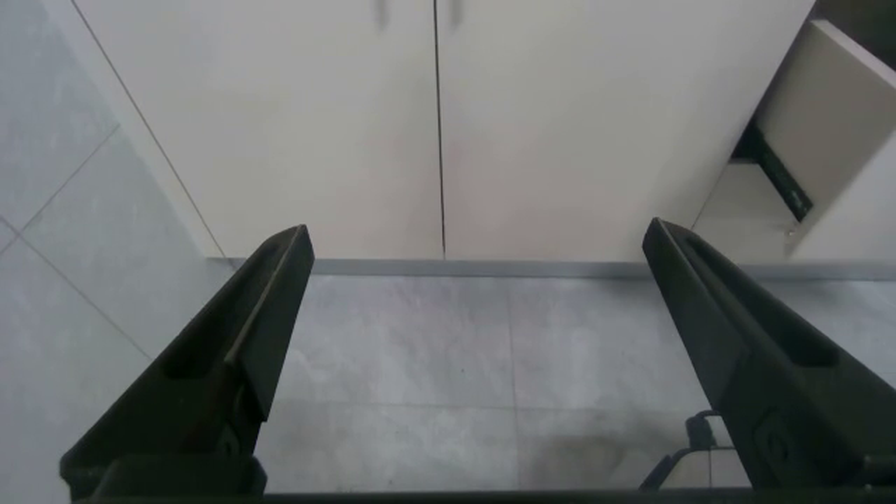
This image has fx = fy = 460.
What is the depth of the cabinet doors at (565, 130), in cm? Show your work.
Real span ≈ 41.5 cm
Edge pixels: (443, 130), (742, 130)
Apparent span = 742 - 443 = 299 px
Depth = focal length · real span / apparent span = 460 · 41.5 / 299 = 63.8 cm
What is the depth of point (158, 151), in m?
0.673
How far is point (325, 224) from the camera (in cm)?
78.5
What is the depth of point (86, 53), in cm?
55.8
